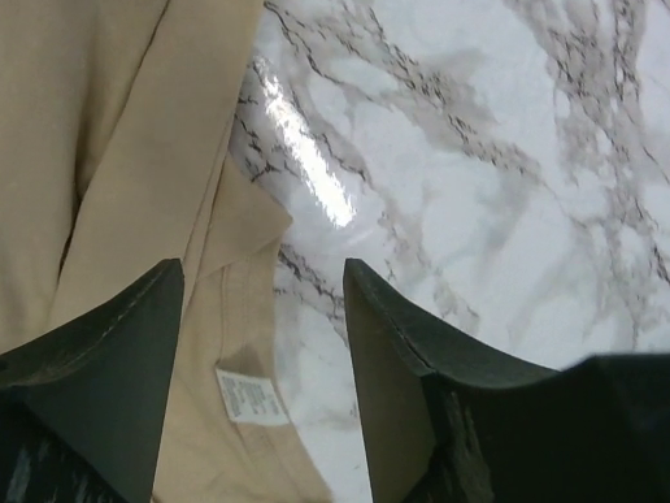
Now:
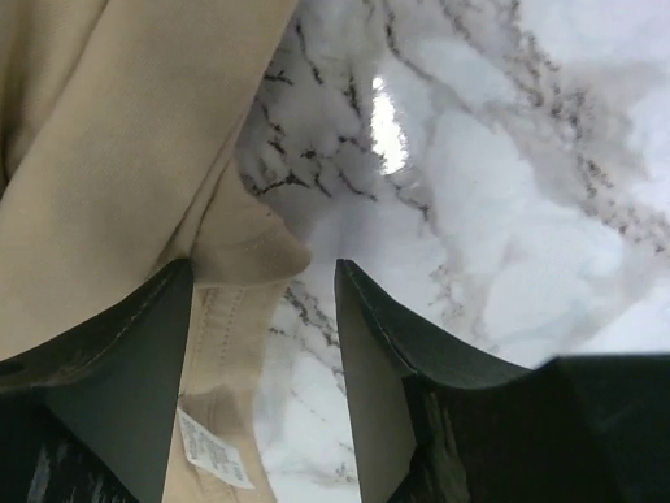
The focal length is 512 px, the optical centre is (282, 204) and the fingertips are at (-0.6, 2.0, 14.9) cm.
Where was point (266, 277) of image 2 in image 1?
[263, 245]
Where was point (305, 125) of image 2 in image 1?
[270, 129]
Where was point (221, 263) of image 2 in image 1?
[231, 239]
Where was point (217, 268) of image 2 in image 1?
[229, 243]
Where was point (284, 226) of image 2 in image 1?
[271, 202]
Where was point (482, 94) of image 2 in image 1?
[376, 87]
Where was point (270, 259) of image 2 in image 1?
[265, 230]
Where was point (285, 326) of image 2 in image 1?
[285, 285]
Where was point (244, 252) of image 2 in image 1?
[246, 227]
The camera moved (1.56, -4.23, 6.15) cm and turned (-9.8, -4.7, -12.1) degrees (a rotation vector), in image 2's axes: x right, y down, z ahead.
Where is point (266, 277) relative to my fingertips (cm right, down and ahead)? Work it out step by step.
Match in image 1: (263, 245)
Lens distortion: small
Without the rotation = (263, 245) rotated by (9.8, 4.7, 12.1) degrees = (306, 157)
Disparity in y = 157 − 277 = -120 px
Pixels from centre = 157 − 204 = -47 px
Depth = (focal length × move down − pixels from centre × move ahead) ÷ disparity = (512 × (-4.23) − (-47) × 6.15) ÷ (-120) = (-2165.76 − (-289.05)) ÷ (-120) = -1876.71 ÷ (-120) = 15.6 cm
Right of the camera = (x − centre x) × depth ÷ focal length = (266 − 282) × 15.6 ÷ 512 = -0.5 cm
Down from the camera = (y − centre y) × depth ÷ focal length = (277 − 204) × 15.6 ÷ 512 = 2.2 cm
From the fingertips = (right, down, depth) − fingertips = (-0.5, 2.2, 15.6) − (-0.6, 2.0, 14.9) = (0.1, 0.2, 0.7) cm
Between the fingers? yes
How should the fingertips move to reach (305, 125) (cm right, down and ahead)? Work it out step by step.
Match in image 1: (270, 129)
Lens distortion: small
Without the rotation = (270, 129) rotated by (9.8, 4.7, 12.1) degrees = (338, 40)
Disparity in y = 40 − 125 = -85 px
Pixels from centre = 40 − 204 = -164 px
Depth = (focal length × move down − pixels from centre × move ahead) ÷ disparity = (512 × (-4.23) − (-164) × 6.15) ÷ (-85) = (-2165.76 − (-1008.6)) ÷ (-85) = -1157.16 ÷ (-85) = 13.6 cm
Right of the camera = (x − centre x) × depth ÷ focal length = (305 − 282) × 13.6 ÷ 512 = 0.6 cm
Down from the camera = (y − centre y) × depth ÷ focal length = (125 − 204) × 13.6 ÷ 512 = -2.1 cm
From the fingertips = (right, down, depth) − fingertips = (0.6, -2.1, 13.6) − (-0.6, 2.0, 14.9) = (1.2, -4.1, -1.3) cm
Between the fingers? no
